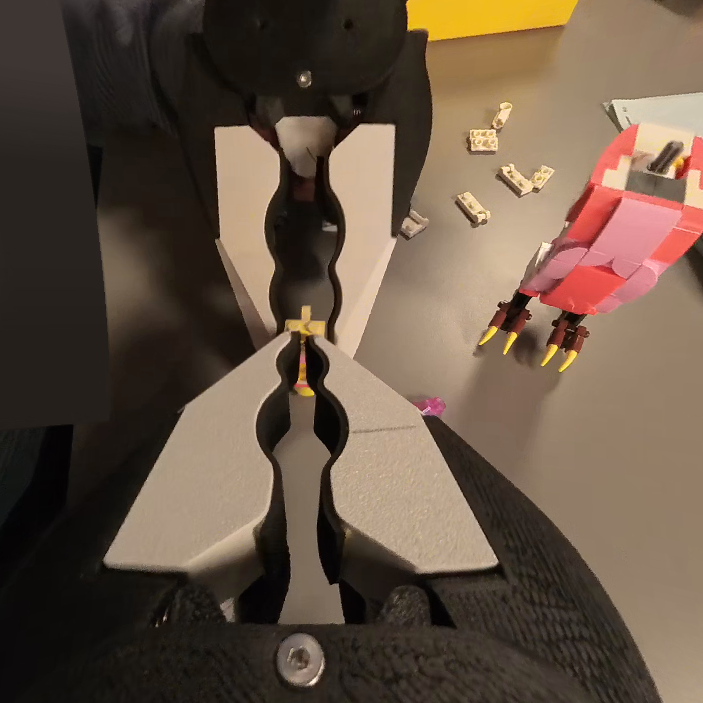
Comparing the spot at (250, 136) with the spot at (508, 58), the object at greater depth is the spot at (508, 58).
The distance between the lens and the spot at (376, 237) is 164 millimetres.
Of the spot at (431, 444) and the spot at (292, 417), the shallower in depth is the spot at (431, 444).
